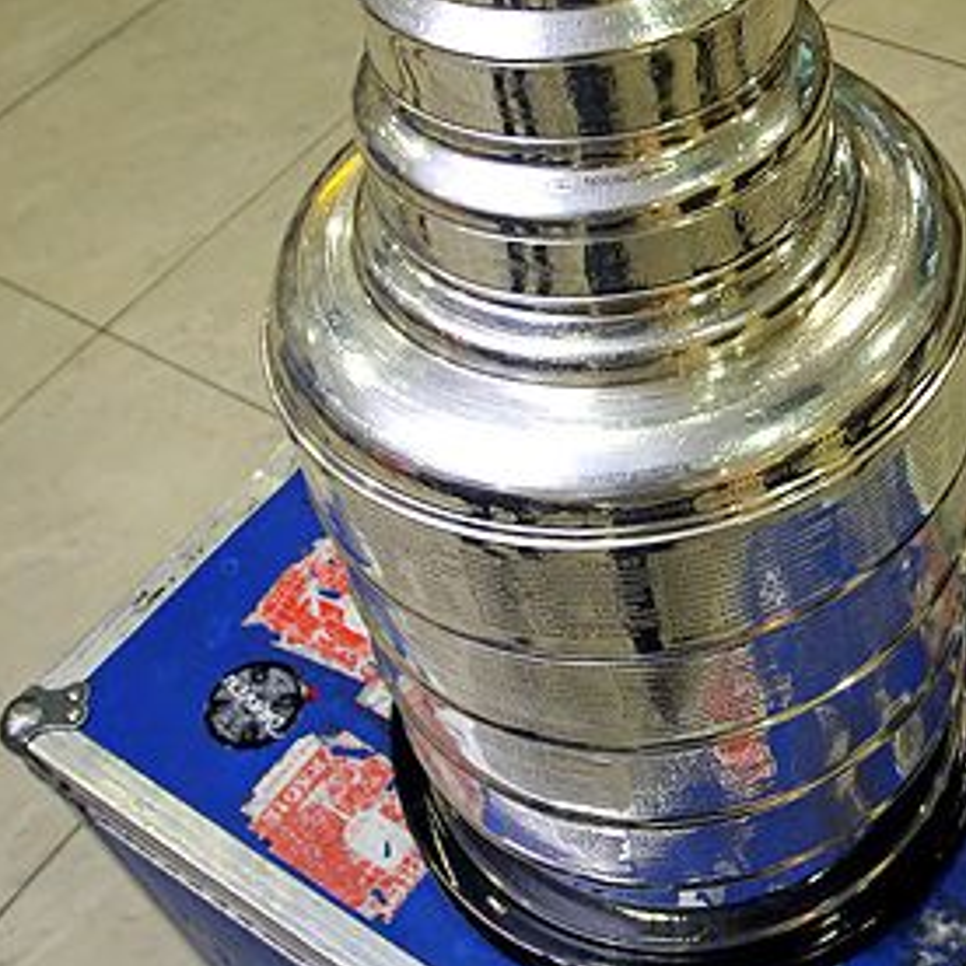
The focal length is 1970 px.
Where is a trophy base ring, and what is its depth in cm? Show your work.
Position in the image: (757, 929)
Edges: (470, 915), (953, 852)
Apparent size = √((953 − 470)² + (915 − 852)²) = 487 px
True size ≈ 34.4 cm
Distance = focal length × true size ÷ apparent size = 1970 × 34.4 ÷ 487 = 139.2 cm
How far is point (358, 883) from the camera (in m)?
1.447
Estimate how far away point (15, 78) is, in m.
3.043
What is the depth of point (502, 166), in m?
1.038
